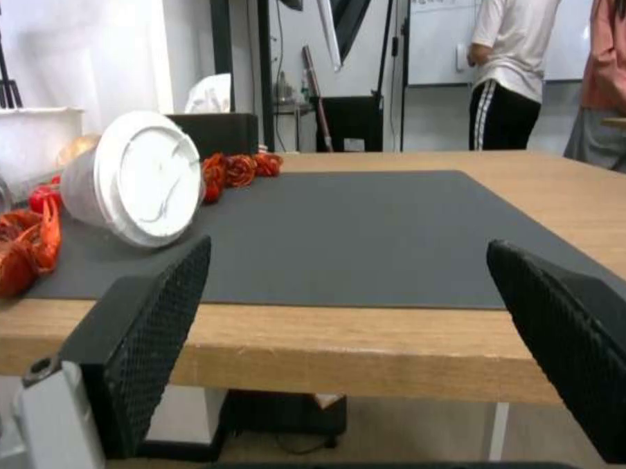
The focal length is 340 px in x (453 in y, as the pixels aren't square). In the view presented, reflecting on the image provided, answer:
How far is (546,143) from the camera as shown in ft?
8.452

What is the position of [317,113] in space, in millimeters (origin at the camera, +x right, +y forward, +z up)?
(39, 2688, 727)

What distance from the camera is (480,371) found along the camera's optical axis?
16.6 cm

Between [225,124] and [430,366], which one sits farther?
[225,124]

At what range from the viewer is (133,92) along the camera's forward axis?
2.607ft

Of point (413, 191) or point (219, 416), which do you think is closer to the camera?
point (413, 191)

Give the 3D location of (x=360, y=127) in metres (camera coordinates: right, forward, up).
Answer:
(0.385, 2.703, 0.649)

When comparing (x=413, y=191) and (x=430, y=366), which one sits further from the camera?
(x=413, y=191)

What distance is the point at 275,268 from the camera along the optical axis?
9.96 inches

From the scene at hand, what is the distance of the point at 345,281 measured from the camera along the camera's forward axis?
23.3 cm

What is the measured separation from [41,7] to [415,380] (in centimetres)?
103.2

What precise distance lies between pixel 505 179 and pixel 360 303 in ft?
1.354

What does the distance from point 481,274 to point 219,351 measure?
179 mm

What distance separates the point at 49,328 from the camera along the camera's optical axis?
19.6cm

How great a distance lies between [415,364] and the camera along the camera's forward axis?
16.9cm

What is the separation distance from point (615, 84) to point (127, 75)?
6.321 ft

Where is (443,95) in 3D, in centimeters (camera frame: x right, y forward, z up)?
(105.1, 266.6, 83.8)

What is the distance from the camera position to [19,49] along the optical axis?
81.4 centimetres

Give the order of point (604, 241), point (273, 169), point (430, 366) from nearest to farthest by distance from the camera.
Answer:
1. point (430, 366)
2. point (604, 241)
3. point (273, 169)

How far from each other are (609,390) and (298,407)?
115.7 centimetres

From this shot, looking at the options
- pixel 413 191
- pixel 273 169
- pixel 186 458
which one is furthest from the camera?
pixel 186 458

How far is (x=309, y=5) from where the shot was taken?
255.6 centimetres

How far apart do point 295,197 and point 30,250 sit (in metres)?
0.264
